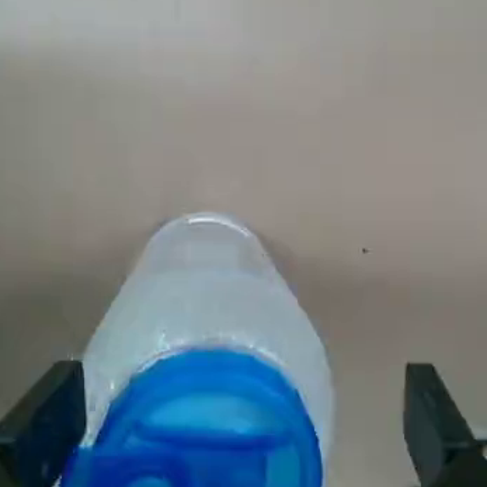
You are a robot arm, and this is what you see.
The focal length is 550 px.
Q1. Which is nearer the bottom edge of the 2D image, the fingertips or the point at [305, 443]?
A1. The point at [305, 443].

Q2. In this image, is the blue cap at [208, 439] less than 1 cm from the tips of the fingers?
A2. No.

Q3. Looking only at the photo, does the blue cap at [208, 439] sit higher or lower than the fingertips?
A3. Lower.

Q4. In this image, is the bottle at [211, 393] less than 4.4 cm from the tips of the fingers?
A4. Yes.

